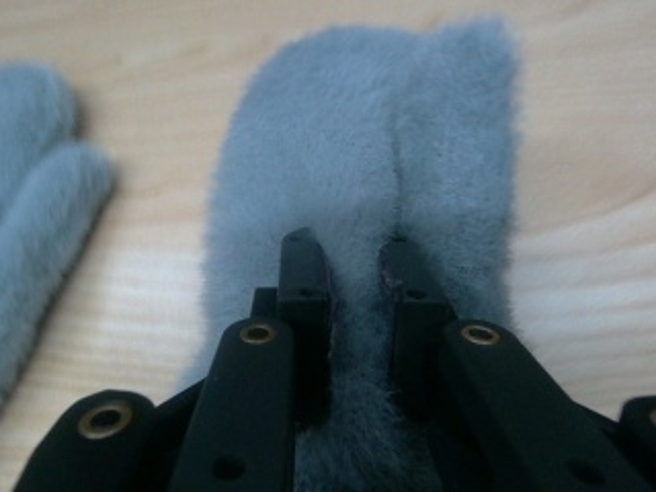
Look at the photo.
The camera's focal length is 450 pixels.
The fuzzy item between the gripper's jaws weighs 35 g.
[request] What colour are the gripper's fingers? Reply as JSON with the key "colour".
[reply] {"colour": "black"}
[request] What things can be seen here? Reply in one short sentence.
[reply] There is a black gripper, two fuzzy fabric items and a wood-grain surface.
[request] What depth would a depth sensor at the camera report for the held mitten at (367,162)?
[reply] ~0.115 m
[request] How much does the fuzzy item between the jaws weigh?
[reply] 35 g
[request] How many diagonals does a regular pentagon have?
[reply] A regular pentagon has five diagonals.
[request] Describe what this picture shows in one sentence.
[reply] A black two-fingered gripper is closing on a fuzzy blue-grey fabric item lying on a pale wood-grain surface, with part of a similar fuzzy item at the left edge.
